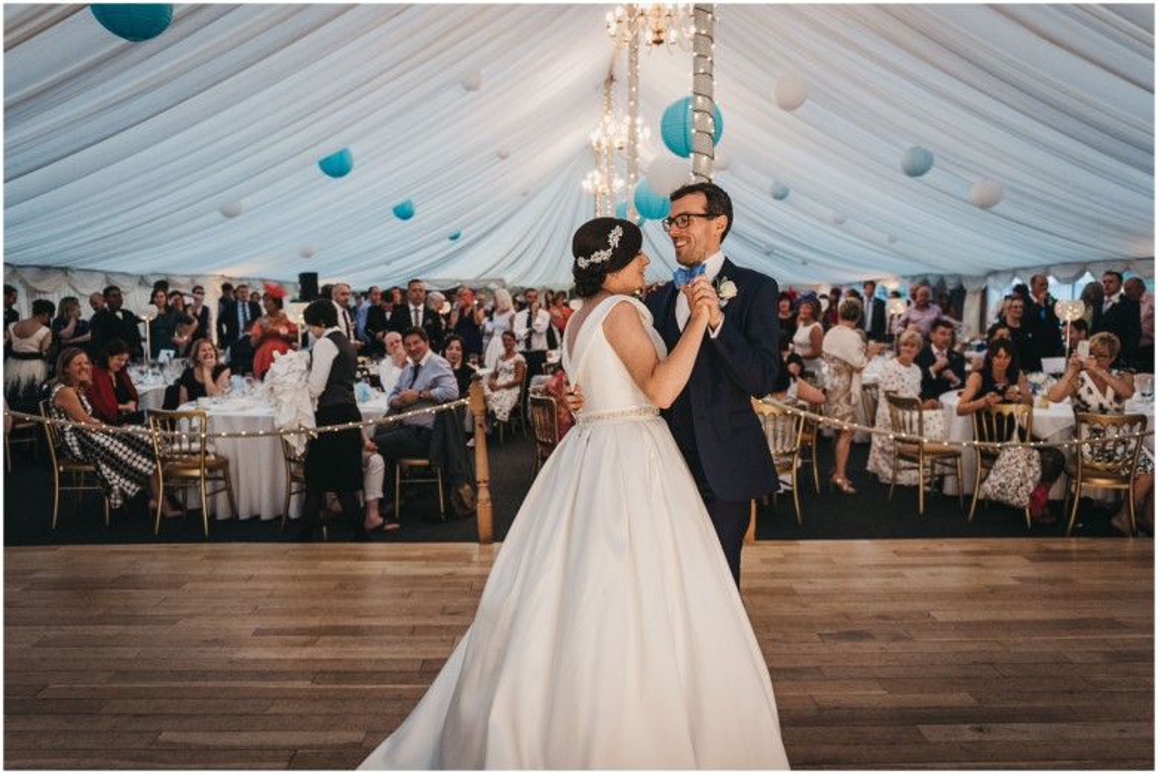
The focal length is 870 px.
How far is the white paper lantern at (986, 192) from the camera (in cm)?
734.0
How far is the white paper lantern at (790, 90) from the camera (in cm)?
583.8
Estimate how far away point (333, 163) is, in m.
6.98
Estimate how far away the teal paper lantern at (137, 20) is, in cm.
342.4
